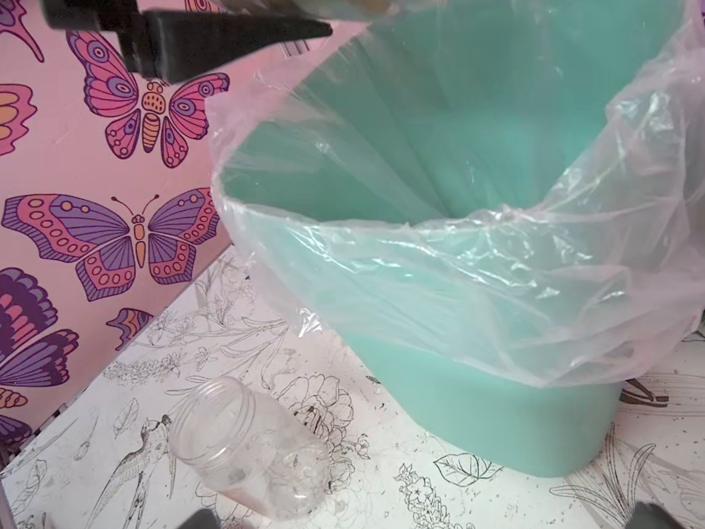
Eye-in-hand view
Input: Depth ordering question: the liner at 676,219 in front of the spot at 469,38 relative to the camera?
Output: Yes.
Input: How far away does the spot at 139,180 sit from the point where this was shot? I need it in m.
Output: 0.722 m.
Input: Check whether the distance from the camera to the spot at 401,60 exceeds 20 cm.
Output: Yes.
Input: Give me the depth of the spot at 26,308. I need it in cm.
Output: 66.6 cm.
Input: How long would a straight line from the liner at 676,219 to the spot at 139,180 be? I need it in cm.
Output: 74.3 cm.
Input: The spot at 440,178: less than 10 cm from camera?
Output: No.
